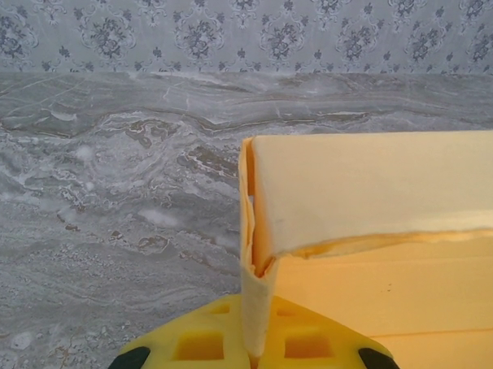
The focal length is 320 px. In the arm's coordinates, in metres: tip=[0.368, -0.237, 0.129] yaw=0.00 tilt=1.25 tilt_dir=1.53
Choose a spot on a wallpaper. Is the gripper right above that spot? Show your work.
Wallpaper: at (50, 36)
Going straight down, the gripper lands at: (253, 315)
Error right in the picture ≈ -0.243 m
Error up in the picture ≈ 0.371 m
Picture right, in the arm's axes = (cos(yaw), sin(yaw)) = (cos(0.00), sin(0.00)) = (1.000, 0.000)
Picture up, in the arm's axes = (-sin(yaw), cos(yaw)) = (0.000, 1.000)
Move = error right × picture right + error up × picture up = -0.243 × (1.000, 0.000) + 0.371 × (0.000, 1.000) = (-0.243, 0.371) m
Goal = tip + move = (0.368, -0.237) + (-0.243, 0.371) = (0.125, 0.134) m
Length of the move = √((-0.243)² + 0.371²) = 0.443 m
Lined up (within 0.02 m)? 0.443 ≥ 0.02, so no
